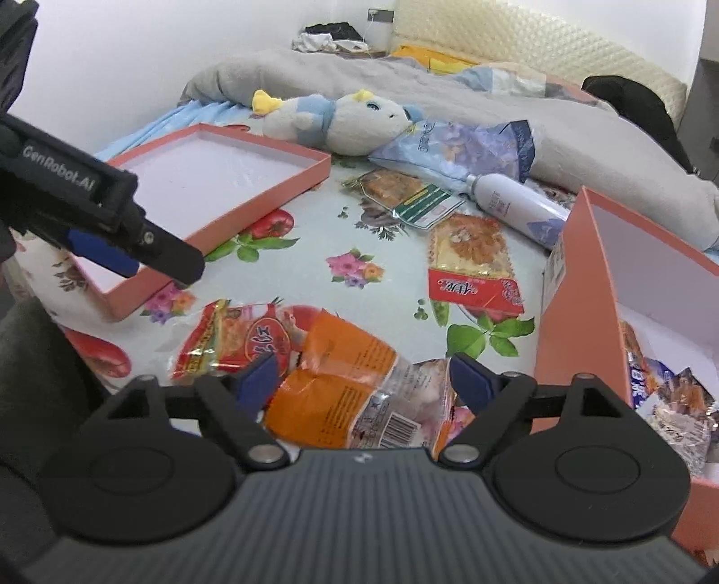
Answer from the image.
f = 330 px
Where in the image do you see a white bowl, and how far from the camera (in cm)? I can't see the white bowl here.
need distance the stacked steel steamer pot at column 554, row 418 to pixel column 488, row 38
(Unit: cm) I can't answer that: there isn't a stacked steel steamer pot in the photo.
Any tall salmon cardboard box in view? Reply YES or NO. YES.
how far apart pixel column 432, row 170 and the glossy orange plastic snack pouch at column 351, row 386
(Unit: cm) 36.5 cm.
